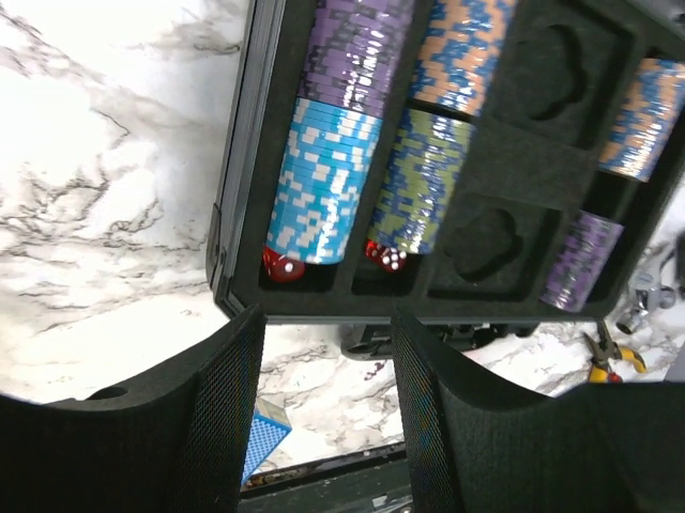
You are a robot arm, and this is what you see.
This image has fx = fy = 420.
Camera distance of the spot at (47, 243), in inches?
~7.9 in.
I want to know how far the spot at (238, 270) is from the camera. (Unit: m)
~0.195 m.
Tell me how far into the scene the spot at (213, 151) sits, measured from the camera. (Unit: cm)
~21.7 cm.
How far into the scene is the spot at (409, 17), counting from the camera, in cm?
~16.9 cm.
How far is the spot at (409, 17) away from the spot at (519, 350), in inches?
~13.5 in.
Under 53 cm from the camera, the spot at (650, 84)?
Yes.
